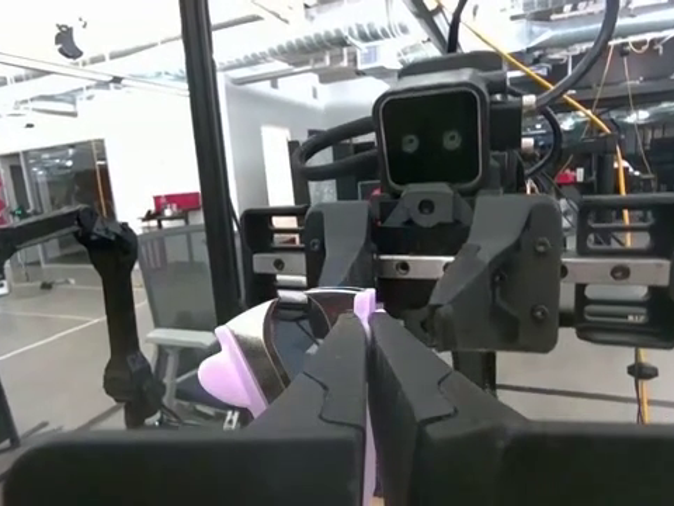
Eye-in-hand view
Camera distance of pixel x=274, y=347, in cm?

Around 13 centimeters.

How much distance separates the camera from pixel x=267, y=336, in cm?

Roughly 13 centimeters from the viewpoint.

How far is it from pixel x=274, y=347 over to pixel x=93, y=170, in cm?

My estimate is 607 centimeters.

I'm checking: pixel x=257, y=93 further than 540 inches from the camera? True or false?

False.

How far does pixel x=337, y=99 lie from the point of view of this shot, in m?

Estimated at 6.14 meters.

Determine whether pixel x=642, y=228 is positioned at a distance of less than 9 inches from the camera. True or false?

True.

